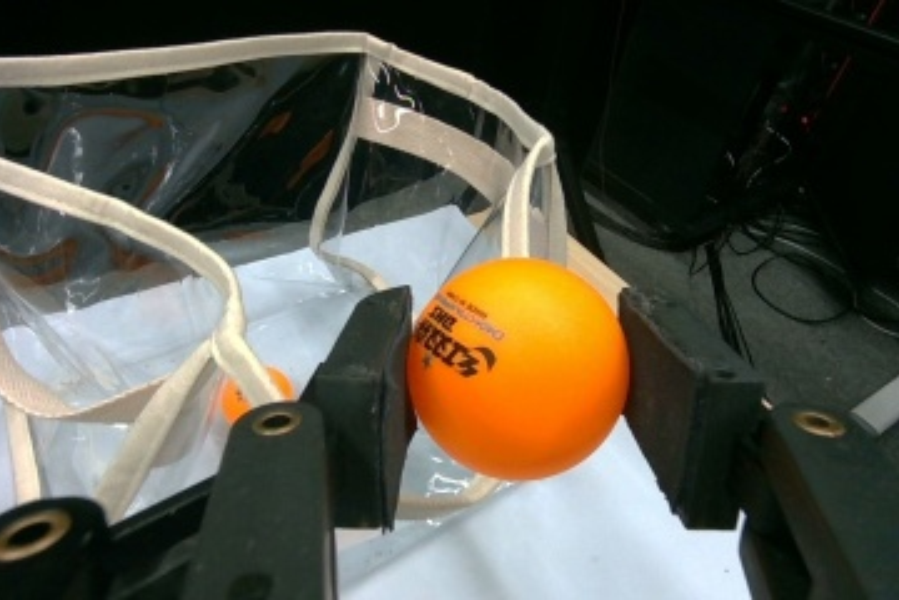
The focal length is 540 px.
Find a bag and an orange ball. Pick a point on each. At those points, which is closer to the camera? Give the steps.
Bag: pixel (198, 188), depth ≈ 30.3 cm
Orange ball: pixel (518, 361), depth ≈ 8.5 cm
Compare the depths: 8.5 < 30.3
Closer: orange ball
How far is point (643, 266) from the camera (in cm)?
151.9
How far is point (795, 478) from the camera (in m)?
0.06
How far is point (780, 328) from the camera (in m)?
1.39
